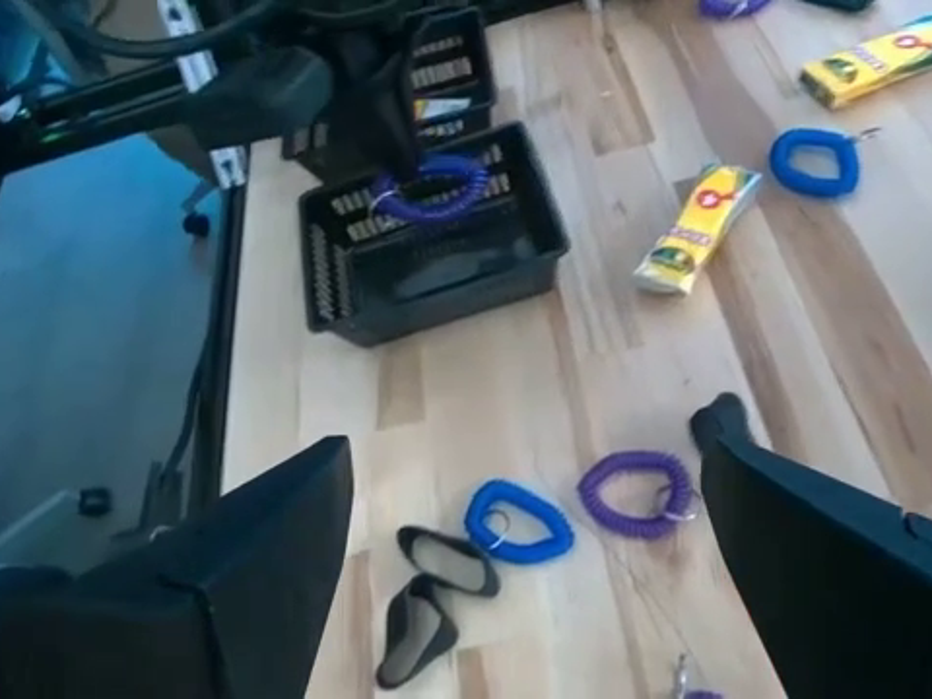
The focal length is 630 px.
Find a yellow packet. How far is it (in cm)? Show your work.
Position in the image: (725, 191)
Edges: (680, 217), (718, 243)
Apparent size = √((718 − 680)² + (243 − 217)²) = 46 px
Actual size ≈ 2.7 cm
Depth = focal length × actual size ÷ apparent size = 630 × 2.7 ÷ 46 = 37.0 cm
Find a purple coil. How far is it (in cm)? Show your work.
Position in the image: (630, 463)
Edges: (634, 451), (634, 536)
Apparent size = 536 − 451 = 85 px
Actual size ≈ 4.4 cm
Depth = focal length × actual size ÷ apparent size = 630 × 4.4 ÷ 85 = 32.6 cm
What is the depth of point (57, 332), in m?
1.73
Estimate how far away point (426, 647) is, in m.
0.31
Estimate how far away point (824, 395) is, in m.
0.33
